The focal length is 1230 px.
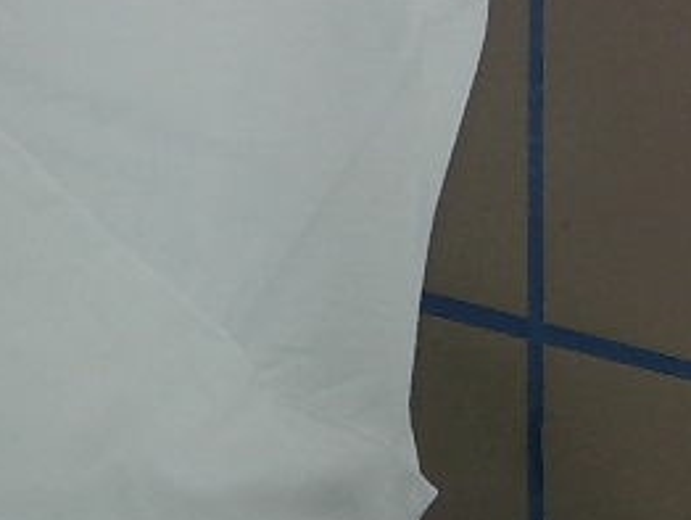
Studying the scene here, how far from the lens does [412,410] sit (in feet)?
1.735

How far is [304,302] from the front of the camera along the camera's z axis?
1.621 ft

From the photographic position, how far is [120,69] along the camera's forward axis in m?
0.459

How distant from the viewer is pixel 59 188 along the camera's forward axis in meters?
0.433

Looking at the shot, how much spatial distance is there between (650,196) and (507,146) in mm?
106

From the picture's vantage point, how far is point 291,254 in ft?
1.624

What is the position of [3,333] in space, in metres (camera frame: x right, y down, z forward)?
(-0.116, 0.025, 0.408)

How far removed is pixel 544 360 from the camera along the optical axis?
0.588m

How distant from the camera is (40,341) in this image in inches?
16.40

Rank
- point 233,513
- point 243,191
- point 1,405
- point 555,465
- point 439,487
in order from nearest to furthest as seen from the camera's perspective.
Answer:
1. point 1,405
2. point 233,513
3. point 243,191
4. point 439,487
5. point 555,465

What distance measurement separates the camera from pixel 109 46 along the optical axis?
458 millimetres

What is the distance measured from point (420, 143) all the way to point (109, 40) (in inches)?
6.23

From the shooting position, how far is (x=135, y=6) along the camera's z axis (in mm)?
469

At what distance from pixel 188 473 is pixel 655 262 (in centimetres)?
31.3

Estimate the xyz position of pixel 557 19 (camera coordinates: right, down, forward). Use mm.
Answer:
(107, -123, 642)

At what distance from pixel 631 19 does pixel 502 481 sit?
0.274m

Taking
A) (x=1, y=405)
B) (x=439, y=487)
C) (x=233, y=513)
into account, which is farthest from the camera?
(x=439, y=487)

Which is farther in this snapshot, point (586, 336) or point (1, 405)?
point (586, 336)

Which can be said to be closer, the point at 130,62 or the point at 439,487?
the point at 130,62

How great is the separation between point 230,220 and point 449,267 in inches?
4.80

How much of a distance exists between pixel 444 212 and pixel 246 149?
4.42 inches

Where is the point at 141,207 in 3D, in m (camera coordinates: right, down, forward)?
(-0.076, -0.020, 0.454)
